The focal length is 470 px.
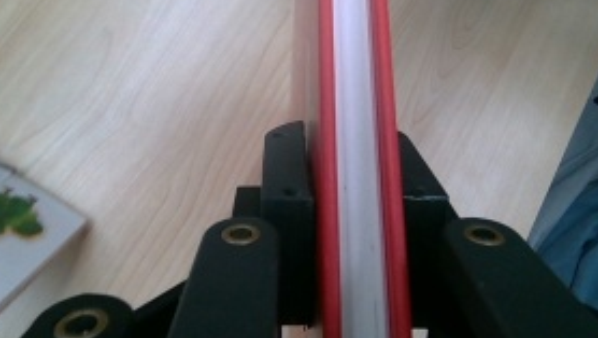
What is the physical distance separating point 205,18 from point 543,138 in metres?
0.292

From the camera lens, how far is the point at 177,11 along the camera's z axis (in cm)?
32.9

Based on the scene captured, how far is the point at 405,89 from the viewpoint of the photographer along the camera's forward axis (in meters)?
0.368

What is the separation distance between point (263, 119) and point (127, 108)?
0.094m

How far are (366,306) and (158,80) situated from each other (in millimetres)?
284

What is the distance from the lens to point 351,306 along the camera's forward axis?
70 millimetres

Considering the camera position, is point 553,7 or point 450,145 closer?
point 450,145

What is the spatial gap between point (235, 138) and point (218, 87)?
39mm

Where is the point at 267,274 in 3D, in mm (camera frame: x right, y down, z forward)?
(-4, 15, 66)

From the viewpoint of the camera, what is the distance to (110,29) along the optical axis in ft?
1.037

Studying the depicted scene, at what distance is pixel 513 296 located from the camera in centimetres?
6.2

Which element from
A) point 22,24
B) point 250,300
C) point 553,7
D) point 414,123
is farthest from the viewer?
point 553,7

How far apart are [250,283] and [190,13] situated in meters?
0.305

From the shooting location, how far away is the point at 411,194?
0.265 ft

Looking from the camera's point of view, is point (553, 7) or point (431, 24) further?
point (553, 7)

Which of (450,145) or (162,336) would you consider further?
(450,145)

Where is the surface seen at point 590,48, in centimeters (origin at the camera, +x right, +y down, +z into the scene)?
(26.1, -10.8, 42.0)

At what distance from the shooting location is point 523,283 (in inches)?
2.54

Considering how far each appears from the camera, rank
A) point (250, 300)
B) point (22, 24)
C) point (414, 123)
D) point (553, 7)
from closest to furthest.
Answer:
1. point (250, 300)
2. point (22, 24)
3. point (414, 123)
4. point (553, 7)

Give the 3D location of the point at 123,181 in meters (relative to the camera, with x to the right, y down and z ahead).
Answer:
(-0.116, 0.008, 0.307)

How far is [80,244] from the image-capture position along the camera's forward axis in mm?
296

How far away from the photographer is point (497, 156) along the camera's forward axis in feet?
1.255

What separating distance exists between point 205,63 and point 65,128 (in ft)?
0.339
